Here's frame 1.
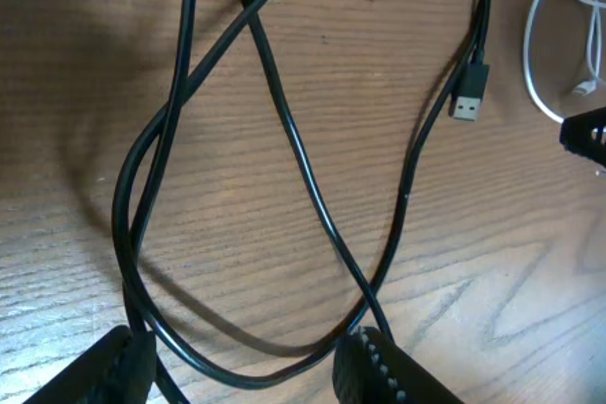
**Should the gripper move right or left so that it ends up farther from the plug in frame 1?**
Left

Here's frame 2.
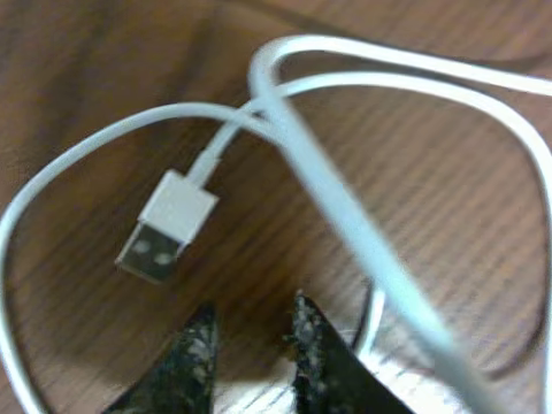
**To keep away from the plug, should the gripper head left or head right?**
Right

